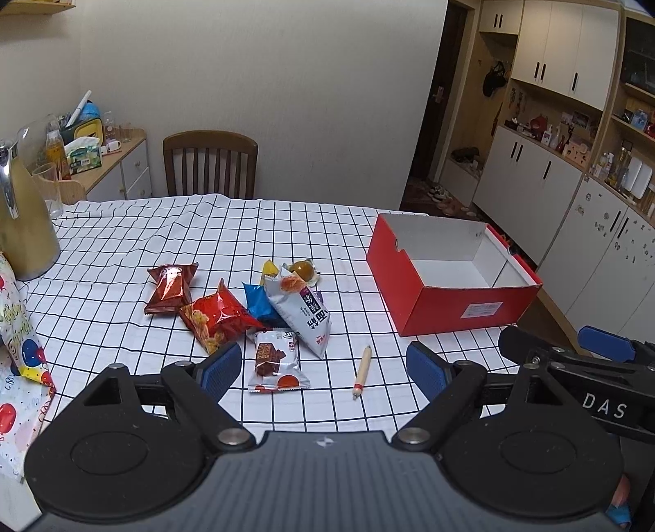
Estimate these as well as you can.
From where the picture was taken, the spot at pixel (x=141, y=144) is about 40 inches away.
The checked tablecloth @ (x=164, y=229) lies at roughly 23 inches from the camera.
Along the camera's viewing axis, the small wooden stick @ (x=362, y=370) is 15 inches out.
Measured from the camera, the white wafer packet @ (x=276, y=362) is 14 inches away.
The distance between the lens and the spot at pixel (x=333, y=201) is 58 inches.
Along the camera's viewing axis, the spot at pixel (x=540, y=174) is 67 inches out.
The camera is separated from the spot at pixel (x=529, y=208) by 73 inches.
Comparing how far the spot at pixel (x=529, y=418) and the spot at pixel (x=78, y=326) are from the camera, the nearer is the spot at pixel (x=529, y=418).
